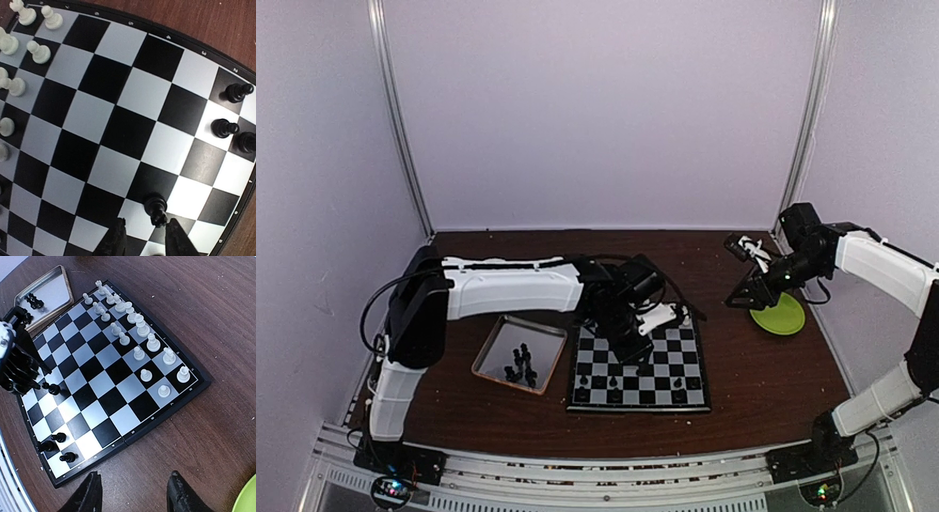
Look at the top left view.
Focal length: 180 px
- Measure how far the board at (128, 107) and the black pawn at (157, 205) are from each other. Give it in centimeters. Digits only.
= 7.4
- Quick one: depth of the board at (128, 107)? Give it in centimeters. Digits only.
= 13.1
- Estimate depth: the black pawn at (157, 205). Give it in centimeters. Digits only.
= 11.8
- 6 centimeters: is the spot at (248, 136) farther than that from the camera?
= yes
